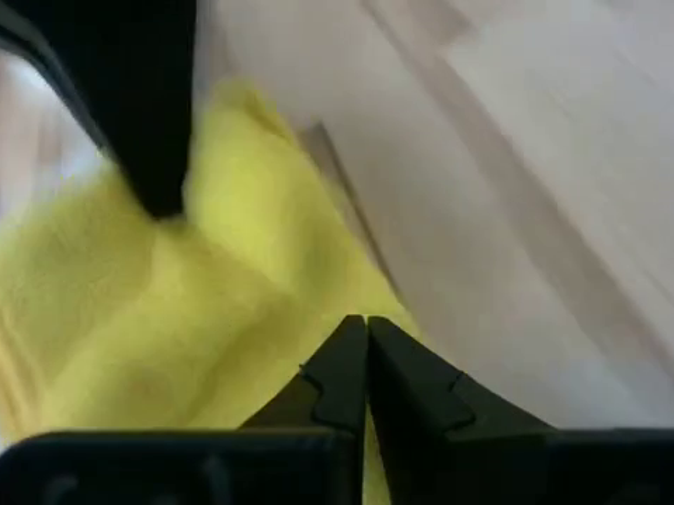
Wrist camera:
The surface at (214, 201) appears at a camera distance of 4.9 in.
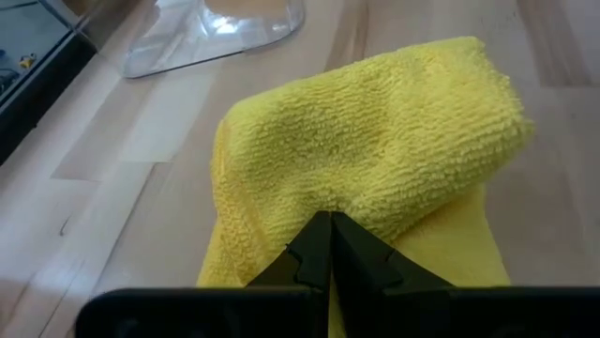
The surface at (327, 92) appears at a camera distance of 4.2 in.
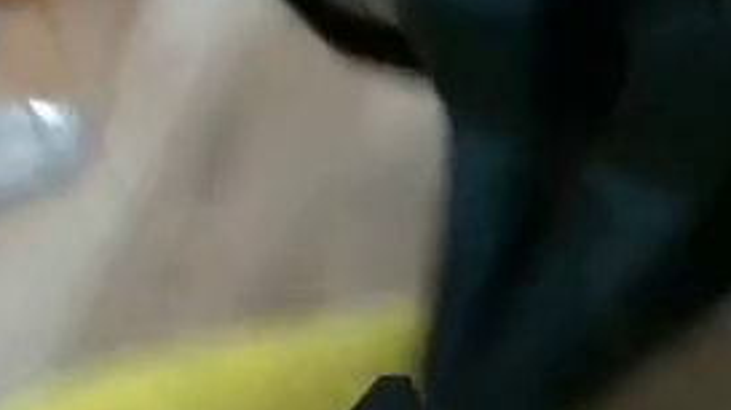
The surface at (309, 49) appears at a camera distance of 11.2 in.
